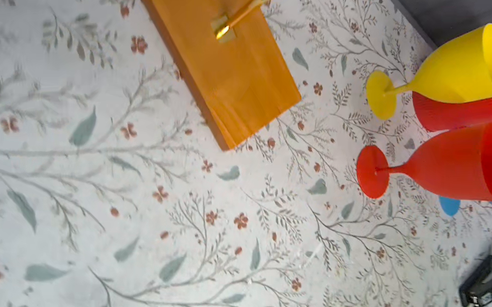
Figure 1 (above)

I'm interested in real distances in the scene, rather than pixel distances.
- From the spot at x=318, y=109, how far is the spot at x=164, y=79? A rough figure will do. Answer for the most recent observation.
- It comes to 21 cm.
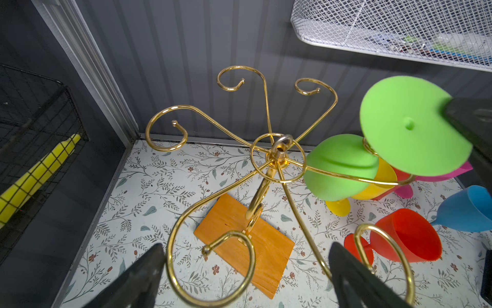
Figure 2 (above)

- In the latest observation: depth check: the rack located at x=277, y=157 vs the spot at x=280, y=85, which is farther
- The spot at x=280, y=85, it's more distant.
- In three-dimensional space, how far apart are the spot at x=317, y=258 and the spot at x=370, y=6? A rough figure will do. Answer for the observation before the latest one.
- 38 cm
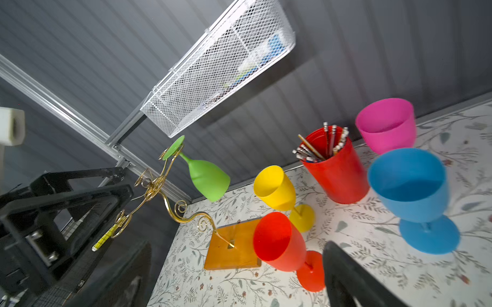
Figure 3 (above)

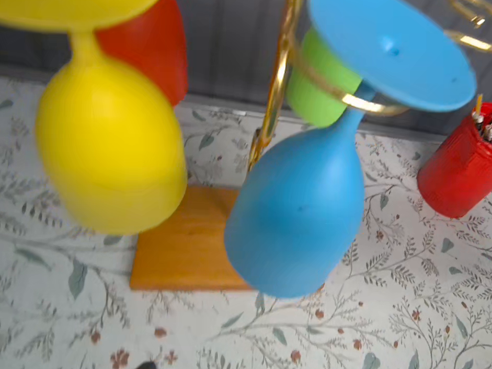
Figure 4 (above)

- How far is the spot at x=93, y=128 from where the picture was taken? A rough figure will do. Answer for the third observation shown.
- Depth: 72 cm.
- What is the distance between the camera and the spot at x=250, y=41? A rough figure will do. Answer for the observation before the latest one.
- Roughly 31 cm.
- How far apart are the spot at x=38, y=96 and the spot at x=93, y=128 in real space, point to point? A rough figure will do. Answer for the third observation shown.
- I'd say 19 cm.
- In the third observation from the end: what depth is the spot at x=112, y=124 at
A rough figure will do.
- The depth is 50 cm.
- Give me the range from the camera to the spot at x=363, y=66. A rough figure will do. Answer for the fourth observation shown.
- 12 cm from the camera.
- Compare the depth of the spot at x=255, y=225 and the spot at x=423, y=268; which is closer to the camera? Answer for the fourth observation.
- The spot at x=255, y=225.
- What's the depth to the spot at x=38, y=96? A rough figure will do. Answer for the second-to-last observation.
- It's 62 cm away.
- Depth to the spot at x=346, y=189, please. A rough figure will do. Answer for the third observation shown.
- Depth: 42 cm.
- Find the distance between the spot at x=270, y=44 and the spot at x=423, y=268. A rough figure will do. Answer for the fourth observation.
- Looks like 39 cm.
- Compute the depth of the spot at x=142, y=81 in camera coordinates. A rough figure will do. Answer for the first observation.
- Maybe 33 cm.
